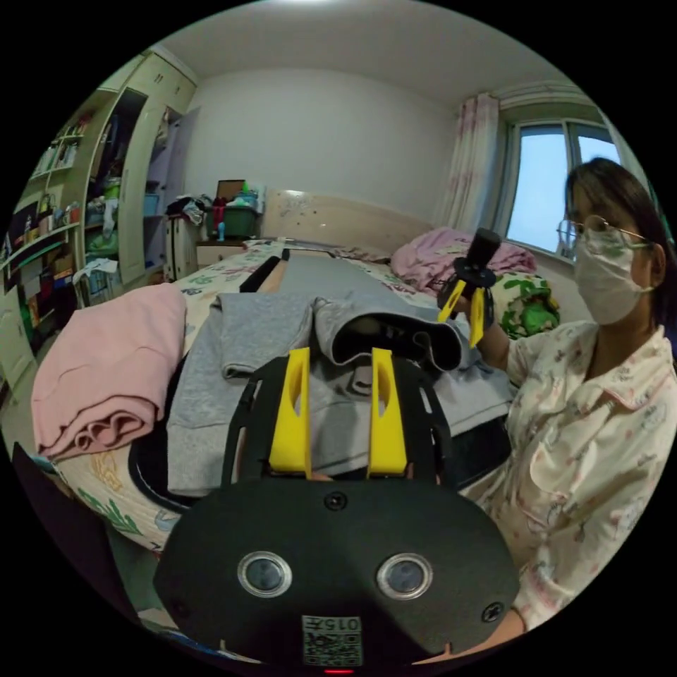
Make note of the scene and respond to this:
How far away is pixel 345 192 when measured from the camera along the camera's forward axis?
2.389 metres

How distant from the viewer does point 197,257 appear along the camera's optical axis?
74.24 inches

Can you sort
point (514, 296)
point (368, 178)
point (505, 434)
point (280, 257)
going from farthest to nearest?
point (368, 178) → point (280, 257) → point (514, 296) → point (505, 434)

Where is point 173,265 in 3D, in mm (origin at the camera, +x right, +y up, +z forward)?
(-2348, 1119, 2027)

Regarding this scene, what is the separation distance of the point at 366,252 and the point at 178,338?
2.157 metres

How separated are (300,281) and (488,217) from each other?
2.636 meters

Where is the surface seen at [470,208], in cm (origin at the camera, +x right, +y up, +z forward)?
(156.4, 167.0, 176.1)

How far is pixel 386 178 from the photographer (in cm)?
228.0

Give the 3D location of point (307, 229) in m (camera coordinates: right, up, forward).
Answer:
(-0.495, 1.684, 2.571)

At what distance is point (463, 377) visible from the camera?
16.02 inches

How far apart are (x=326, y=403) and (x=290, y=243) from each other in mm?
2728

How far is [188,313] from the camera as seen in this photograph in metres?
0.485

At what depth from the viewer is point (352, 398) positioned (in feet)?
0.970

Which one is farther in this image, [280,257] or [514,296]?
[280,257]

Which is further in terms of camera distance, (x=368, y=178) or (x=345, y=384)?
(x=368, y=178)

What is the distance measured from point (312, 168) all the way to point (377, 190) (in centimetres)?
101.5

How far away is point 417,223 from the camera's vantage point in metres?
2.659

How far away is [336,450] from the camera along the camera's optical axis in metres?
0.228

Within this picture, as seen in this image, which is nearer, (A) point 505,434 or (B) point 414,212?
(A) point 505,434

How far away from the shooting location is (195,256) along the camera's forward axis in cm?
219.4

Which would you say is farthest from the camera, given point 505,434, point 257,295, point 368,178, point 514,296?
point 368,178

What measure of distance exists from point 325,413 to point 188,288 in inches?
31.31

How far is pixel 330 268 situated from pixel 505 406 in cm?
131.4
